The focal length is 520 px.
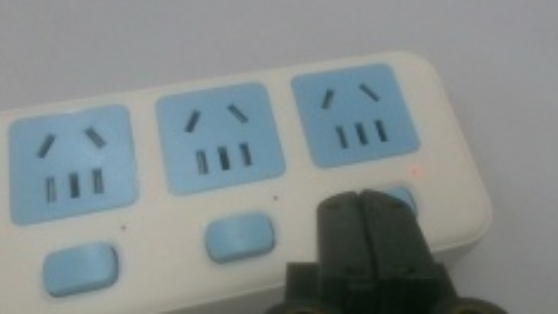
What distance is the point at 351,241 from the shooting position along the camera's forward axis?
0.294 ft

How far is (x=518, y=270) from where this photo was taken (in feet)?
0.55

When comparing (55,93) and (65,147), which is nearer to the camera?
(65,147)

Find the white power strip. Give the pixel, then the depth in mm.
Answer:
[169, 225], 142 mm

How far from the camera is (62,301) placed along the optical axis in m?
0.13

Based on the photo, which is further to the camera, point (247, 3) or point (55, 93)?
point (247, 3)

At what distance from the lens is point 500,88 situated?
0.21m

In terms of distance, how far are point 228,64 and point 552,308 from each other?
0.15 meters

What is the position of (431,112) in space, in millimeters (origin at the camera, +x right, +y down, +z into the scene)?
(49, -14, 163)

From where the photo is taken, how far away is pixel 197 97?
0.16 m

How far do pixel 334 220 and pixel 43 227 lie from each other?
0.281 feet

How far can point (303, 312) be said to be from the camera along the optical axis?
0.241ft

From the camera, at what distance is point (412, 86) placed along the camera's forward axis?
16.8 cm

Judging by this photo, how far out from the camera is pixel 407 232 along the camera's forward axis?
0.299 ft

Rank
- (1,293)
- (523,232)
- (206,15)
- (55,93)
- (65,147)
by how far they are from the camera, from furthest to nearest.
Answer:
(206,15), (55,93), (523,232), (65,147), (1,293)

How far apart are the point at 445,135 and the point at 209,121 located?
73 millimetres

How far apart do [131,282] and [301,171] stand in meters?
0.06

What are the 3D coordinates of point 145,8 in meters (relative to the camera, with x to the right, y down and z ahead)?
(-0.054, -0.060, 0.220)
